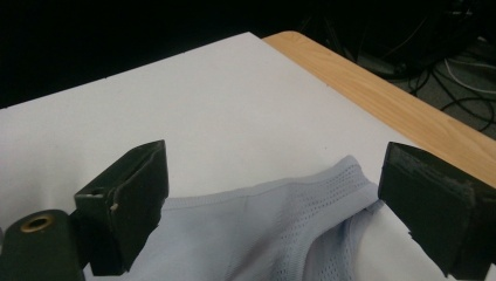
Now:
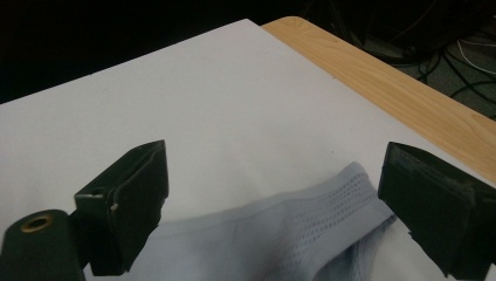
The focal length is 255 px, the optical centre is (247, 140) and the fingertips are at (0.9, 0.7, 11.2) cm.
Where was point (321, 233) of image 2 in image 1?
[318, 210]
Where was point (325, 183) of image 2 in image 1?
[323, 172]
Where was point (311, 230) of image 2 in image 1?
[310, 207]
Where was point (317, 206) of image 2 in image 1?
[316, 189]
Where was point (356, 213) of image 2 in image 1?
[349, 196]
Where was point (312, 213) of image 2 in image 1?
[312, 194]
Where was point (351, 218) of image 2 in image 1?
[345, 199]
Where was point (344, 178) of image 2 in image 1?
[340, 168]
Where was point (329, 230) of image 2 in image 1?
[325, 207]
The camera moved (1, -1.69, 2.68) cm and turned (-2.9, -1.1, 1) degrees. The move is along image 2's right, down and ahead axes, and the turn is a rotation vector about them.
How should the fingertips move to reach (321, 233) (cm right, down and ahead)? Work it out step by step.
Same point in image 1: (318, 210)
Lens distortion: small
Without the rotation = (318, 210) rotated by (2.9, 1.1, -1) degrees = (323, 195)
Shift in y = 195 - 233 = -38 px
Pixels from centre = 195 - 140 = 55 px
Depth = (focal length · move down - pixels from centre · move ahead) / shift = (255 · (-1.69) - 55 · 2.68) / (-38) = (-430.95 - 147.4) / (-38) = -578.35 / (-38) = 15.2 cm
Right of the camera = (x - centre x) · depth / focal length = (321 - 247) · 15.2 / 255 = 4.4 cm
Down from the camera = (y - centre y) · depth / focal length = (233 - 140) · 15.2 / 255 = 5.5 cm
From the fingertips = (right, down, depth) - fingertips = (4.4, 5.5, 15.2) - (0.9, 0.7, 11.2) = (3.5, 4.8, 4.0) cm
Would closing now pinch that exact spot? no
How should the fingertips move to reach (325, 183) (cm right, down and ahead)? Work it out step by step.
Same point in image 1: (323, 172)
Lens distortion: small
Without the rotation = (323, 172) rotated by (2.9, 1.1, -1) degrees = (328, 158)
Shift in y = 158 - 183 = -25 px
Pixels from centre = 158 - 140 = 18 px
Depth = (focal length · move down - pixels from centre · move ahead) / shift = (255 · (-1.69) - 18 · 2.68) / (-25) = (-430.95 - 48.24) / (-25) = -479.19 / (-25) = 19.2 cm
Right of the camera = (x - centre x) · depth / focal length = (325 - 247) · 19.2 / 255 = 5.9 cm
Down from the camera = (y - centre y) · depth / focal length = (183 - 140) · 19.2 / 255 = 3.2 cm
From the fingertips = (right, down, depth) - fingertips = (5.9, 3.2, 19.2) - (0.9, 0.7, 11.2) = (5.0, 2.5, 8.0) cm
Would closing now pinch that exact spot? no
